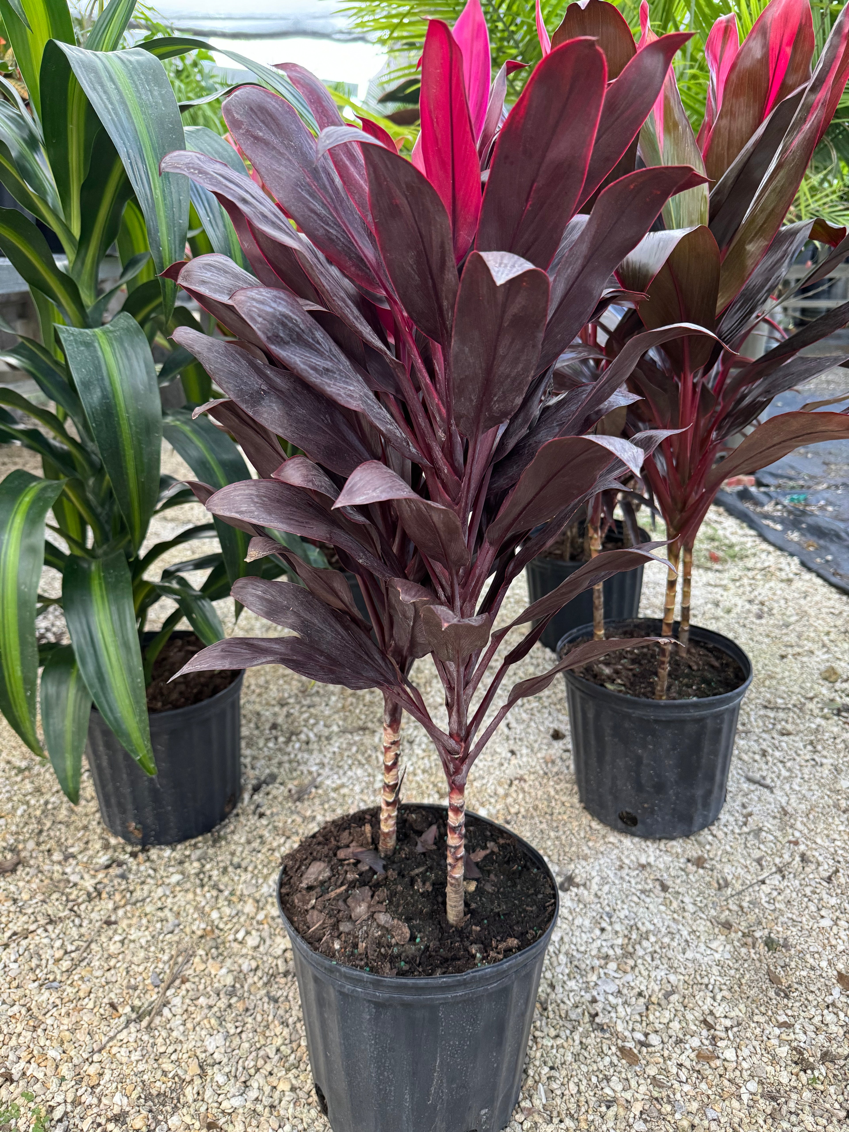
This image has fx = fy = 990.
the striped leaf at (140,140) width estimate = 3 in
the black plastic nursery pot at (652,747) depth from viewpoint = 59 in
the black plastic nursery pot at (652,747) est. width = 9 in
the black pot rim at (430,980) - width = 9 in
measured depth of the black pot rim at (430,980) = 37 in
